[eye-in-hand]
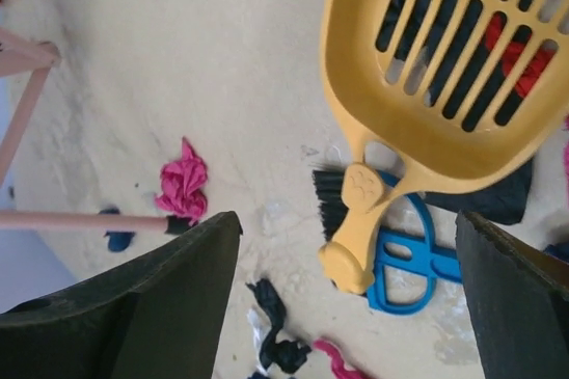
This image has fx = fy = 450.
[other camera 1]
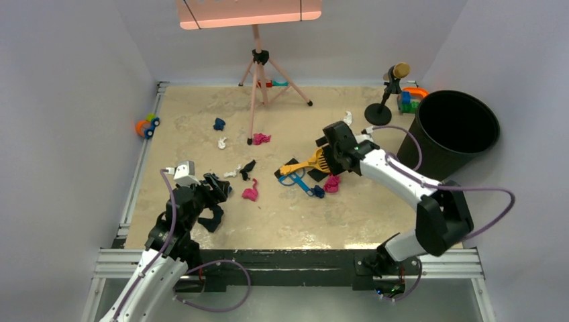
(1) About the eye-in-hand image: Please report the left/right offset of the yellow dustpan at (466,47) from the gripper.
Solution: right 50 millimeters
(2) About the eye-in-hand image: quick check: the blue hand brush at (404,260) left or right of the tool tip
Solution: right
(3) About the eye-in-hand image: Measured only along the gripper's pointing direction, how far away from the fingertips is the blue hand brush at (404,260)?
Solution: 69 millimeters
